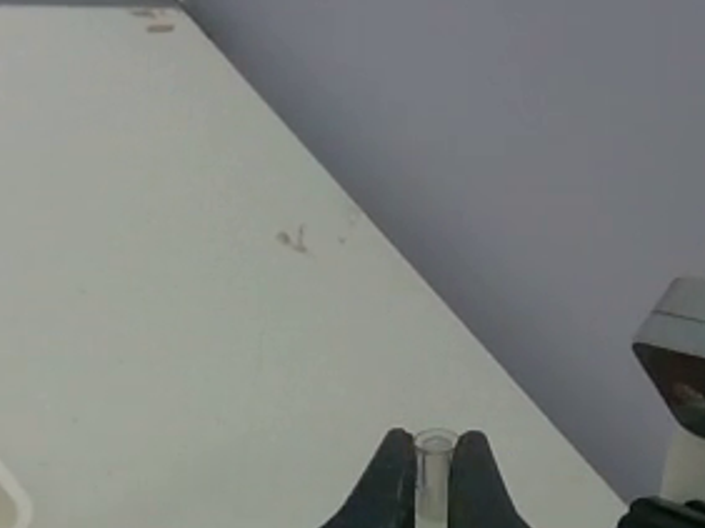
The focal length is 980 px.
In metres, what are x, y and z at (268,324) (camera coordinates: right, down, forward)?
(-0.054, 0.040, 0.658)

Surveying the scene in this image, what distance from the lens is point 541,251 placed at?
77.9 centimetres

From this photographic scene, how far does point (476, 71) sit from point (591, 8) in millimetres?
107

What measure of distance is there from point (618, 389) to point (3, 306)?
45.6 cm

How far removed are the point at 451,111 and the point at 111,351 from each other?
1.190 feet

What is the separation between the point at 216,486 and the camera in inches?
21.28

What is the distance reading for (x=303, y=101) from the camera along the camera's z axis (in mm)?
893

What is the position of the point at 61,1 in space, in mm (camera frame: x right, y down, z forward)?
(-229, -207, 829)

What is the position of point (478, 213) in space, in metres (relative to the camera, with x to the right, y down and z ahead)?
(0.105, -0.041, 0.807)

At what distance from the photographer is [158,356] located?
58.7 centimetres

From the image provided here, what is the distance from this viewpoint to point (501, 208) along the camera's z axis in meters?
0.793

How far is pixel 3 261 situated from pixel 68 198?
0.077 meters

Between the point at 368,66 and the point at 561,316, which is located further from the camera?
the point at 368,66

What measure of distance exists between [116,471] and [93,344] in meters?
0.085

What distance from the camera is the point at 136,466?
0.524m

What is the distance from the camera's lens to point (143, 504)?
1.672 feet

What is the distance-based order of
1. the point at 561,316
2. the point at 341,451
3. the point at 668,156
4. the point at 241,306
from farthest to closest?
the point at 561,316
the point at 668,156
the point at 241,306
the point at 341,451

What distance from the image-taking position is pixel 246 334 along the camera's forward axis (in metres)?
0.638

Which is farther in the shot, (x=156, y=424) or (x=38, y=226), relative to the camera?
(x=38, y=226)

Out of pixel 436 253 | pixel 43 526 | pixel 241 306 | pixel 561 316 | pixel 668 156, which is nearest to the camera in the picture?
pixel 43 526

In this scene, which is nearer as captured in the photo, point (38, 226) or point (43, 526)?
point (43, 526)

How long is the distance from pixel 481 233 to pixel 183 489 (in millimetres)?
372

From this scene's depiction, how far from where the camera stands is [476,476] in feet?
0.391
